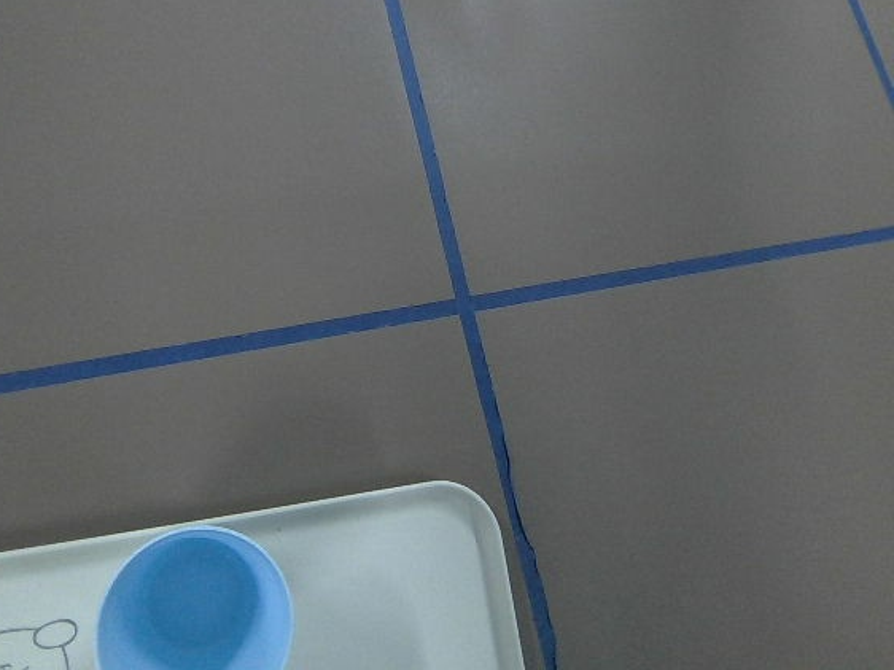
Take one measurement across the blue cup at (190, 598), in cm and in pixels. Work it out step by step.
Actual size ~ 8.1 cm
Edges: (105, 598), (290, 598)
Size in the image = 290 - 105 = 185 px
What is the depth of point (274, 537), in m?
0.386
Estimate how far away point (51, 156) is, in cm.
40.9
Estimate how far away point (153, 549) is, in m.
0.346
